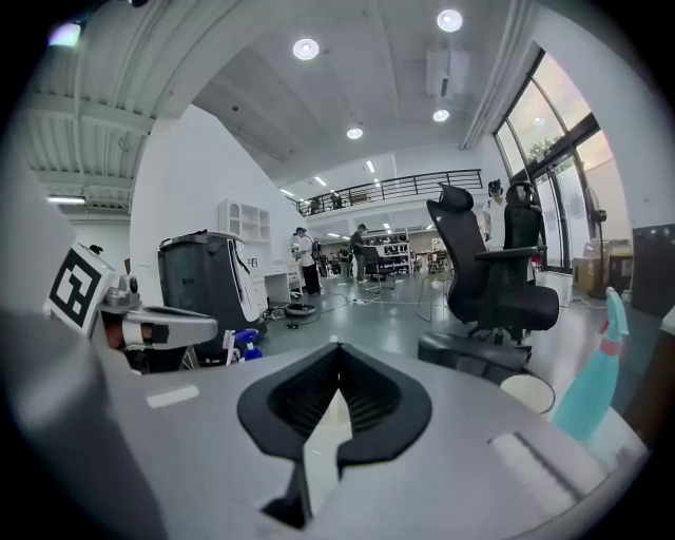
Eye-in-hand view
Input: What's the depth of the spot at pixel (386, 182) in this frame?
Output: 551.4 centimeters
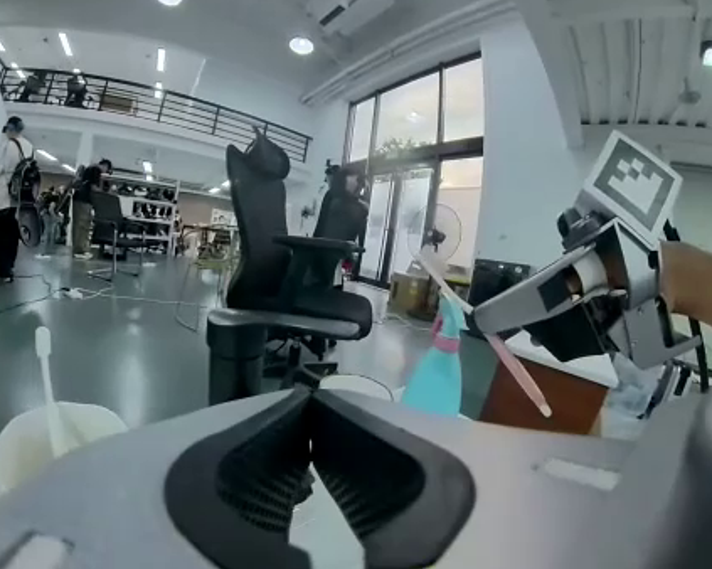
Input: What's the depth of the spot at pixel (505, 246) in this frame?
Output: 303.8 centimeters
